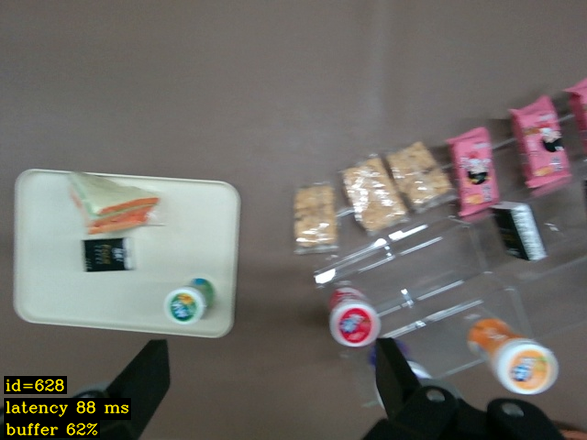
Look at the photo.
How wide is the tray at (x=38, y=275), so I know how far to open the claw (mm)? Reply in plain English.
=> The true width of the tray at (x=38, y=275) is 266 millimeters.
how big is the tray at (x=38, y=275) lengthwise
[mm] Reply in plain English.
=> The longest visible dimension of the tray at (x=38, y=275) is 392 millimeters.
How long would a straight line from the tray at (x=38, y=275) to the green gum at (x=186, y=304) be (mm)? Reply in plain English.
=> Going straight from the tray at (x=38, y=275) to the green gum at (x=186, y=304) covers 303 millimeters.
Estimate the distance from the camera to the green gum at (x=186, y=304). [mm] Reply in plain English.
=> The green gum at (x=186, y=304) lies at roughly 522 millimeters from the camera.
